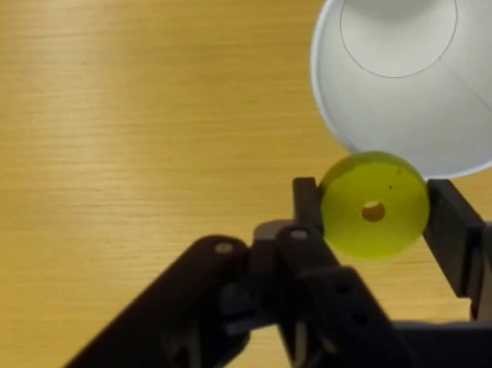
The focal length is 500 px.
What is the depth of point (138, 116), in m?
0.30
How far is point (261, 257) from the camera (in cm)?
12.4
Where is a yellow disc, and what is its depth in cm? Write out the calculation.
Pixel: (373, 186)
Opposite edges: (375, 152), (375, 258)
Size in the image = 258 - 152 = 106 px
Physical size ≈ 3.5 cm
Distance from the camera = focal length · physical size / size in the image = 500 · 3.5 / 106 = 16.5 cm
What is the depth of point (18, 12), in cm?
28.7
